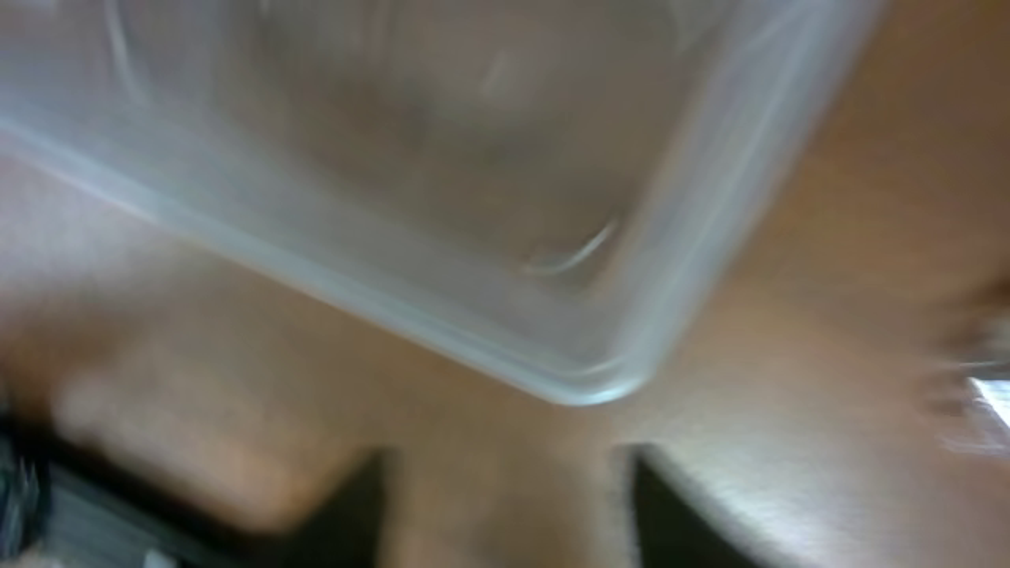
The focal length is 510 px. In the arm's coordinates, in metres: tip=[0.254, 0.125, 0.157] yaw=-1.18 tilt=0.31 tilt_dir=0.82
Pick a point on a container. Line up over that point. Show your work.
Container: at (490, 166)
Spot straight below the gripper: (546, 302)
Offset right in the picture ≈ -0.029 m
Offset up in the picture ≈ 0.068 m
Picture right, in the arm's axes = (cos(yaw), sin(yaw)) = (cos(-1.18), sin(-1.18)) = (0.381, -0.925)
Picture up, in the arm's axes = (-sin(yaw), cos(yaw)) = (0.925, 0.381)
Move = offset right × picture right + offset up × picture up = -0.029 × (0.381, -0.925) + 0.068 × (0.925, 0.381) = (0.052, 0.053) m
New position = tip + move = (0.254, 0.125) + (0.052, 0.053) = (0.306, 0.178) m
Length of the move = √(0.052² + 0.053²) = 0.074 m
Lined up before moving (within 0.02 m)? 0.074 ≥ 0.02, so no
